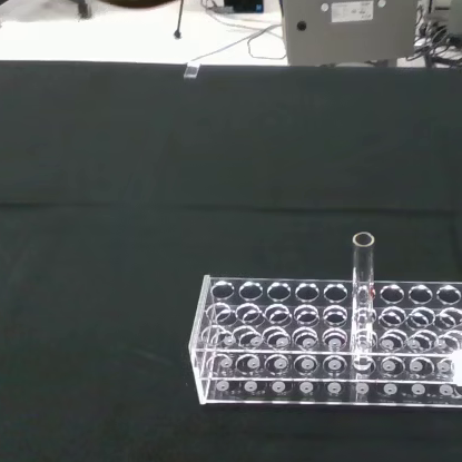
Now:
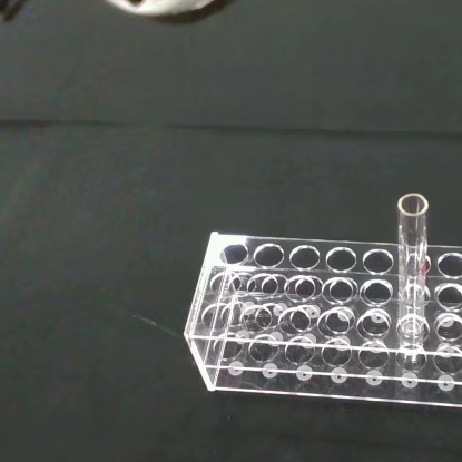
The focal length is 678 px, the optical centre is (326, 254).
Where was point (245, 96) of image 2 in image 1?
[216, 182]
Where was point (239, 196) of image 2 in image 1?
[216, 258]
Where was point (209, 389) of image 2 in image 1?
[202, 402]
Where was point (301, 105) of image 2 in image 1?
[262, 189]
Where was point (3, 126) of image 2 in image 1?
[9, 207]
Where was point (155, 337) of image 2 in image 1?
[153, 366]
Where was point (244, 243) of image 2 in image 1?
[230, 283]
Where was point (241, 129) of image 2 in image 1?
[214, 208]
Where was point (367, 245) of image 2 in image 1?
[327, 282]
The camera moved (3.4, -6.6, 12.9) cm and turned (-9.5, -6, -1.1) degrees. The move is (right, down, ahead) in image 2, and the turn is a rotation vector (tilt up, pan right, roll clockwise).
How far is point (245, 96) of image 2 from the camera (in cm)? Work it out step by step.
Match in image 1: (216, 182)
Lens distortion: small
With the camera's turn undone = (216, 182) rotated by (9.5, 6, 1.1) degrees = (288, 65)
Parallax in x = 288 − 245 = 43 px
Pixels from centre = 288 − 326 = -38 px
Depth = (focal length × move right − pixels from centre × move ahead) ÷ parallax = (678 × 3.4 − (-38) × 12.9) ÷ 43 = (2305.2 − (-490.2)) ÷ 43 = 2795.4 ÷ 43 = 65.0 cm
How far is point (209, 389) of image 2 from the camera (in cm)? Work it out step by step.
Match in image 1: (202, 402)
Lens distortion: small
With the camera's turn undone = (202, 402) rotated by (9.5, 6, 1.1) degrees = (275, 284)
Parallax in y = 284 − 389 = -105 px
Pixels from centre = 284 − 254 = 30 px
Depth = (focal length × move down − pixels from centre × move ahead) ÷ parallax = (678 × (-6.6) − 30 × 12.9) ÷ (-105) = (-4474.8 − 387) ÷ (-105) = -4861.8 ÷ (-105) = 46.3 cm
